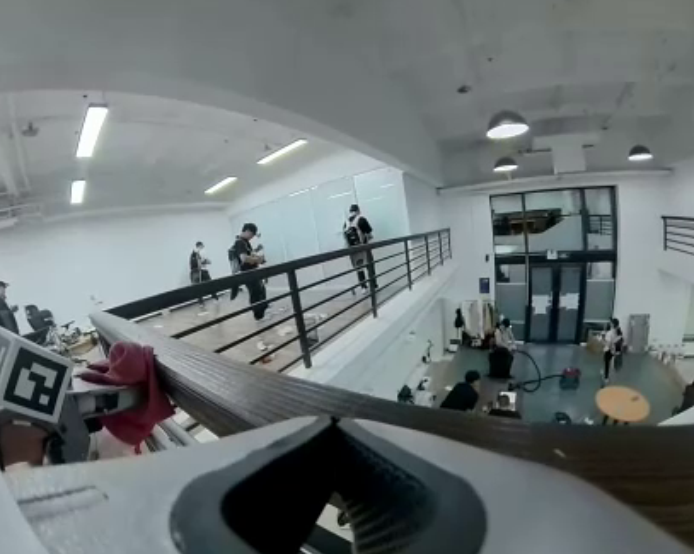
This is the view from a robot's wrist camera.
[request] farther from camera: the spot at (x=358, y=352) or the spot at (x=185, y=196)?
[reply] spot at (x=185, y=196)
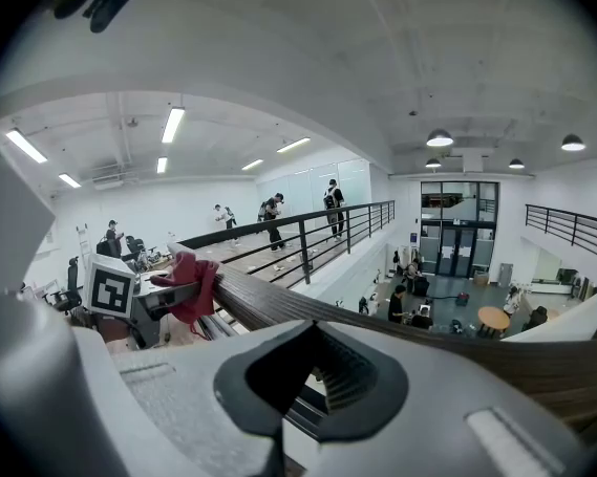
[request] farther from camera: the spot at (x=315, y=151) or the spot at (x=214, y=206)?
[reply] spot at (x=214, y=206)
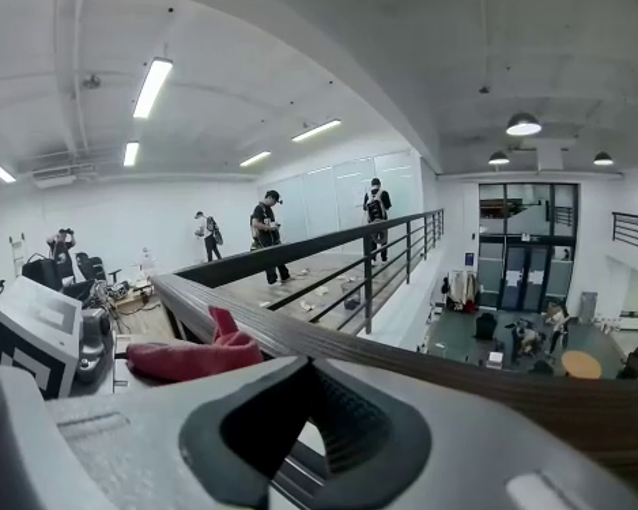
[request] farther from camera: the spot at (x=414, y=208) or the spot at (x=467, y=264)?
[reply] spot at (x=467, y=264)
